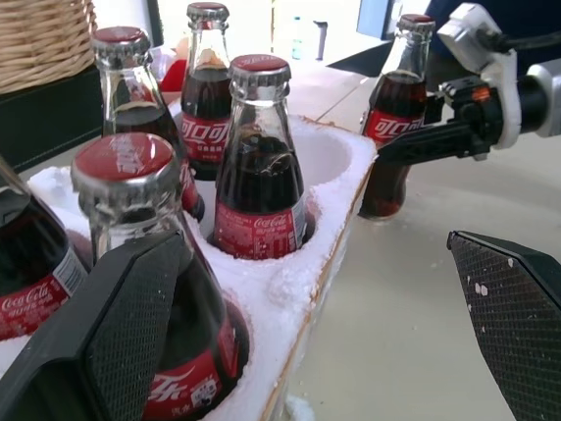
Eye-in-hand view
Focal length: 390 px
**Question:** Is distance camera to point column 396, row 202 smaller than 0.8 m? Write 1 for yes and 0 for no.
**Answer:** 1

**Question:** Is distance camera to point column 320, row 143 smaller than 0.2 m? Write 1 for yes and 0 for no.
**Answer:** 0

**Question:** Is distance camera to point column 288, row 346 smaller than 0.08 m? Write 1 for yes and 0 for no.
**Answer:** 0

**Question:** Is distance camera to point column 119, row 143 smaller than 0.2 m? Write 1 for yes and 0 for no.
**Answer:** 1

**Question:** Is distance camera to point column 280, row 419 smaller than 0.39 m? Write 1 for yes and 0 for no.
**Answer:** 1

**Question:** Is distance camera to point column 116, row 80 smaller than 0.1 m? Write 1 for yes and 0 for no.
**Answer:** 0

